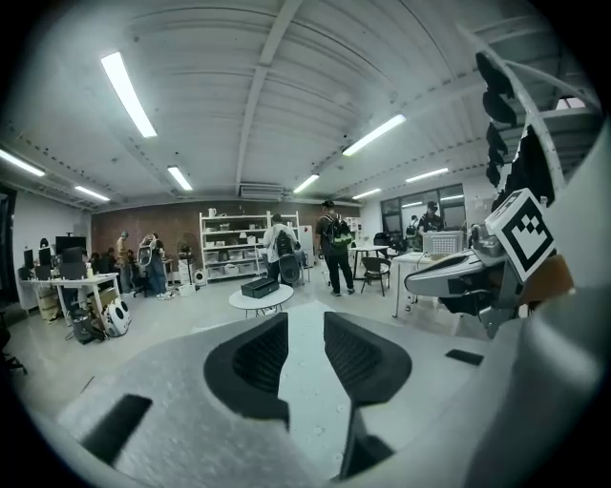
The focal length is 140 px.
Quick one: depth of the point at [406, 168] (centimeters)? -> About 315.9 cm.
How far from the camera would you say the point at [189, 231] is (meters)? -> About 3.751 m.
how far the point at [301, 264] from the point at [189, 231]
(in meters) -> About 3.631 m.
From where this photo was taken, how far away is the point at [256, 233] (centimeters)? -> About 442.4 cm.
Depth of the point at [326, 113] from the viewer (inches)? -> About 66.2 in.
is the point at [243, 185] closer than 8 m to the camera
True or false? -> True.
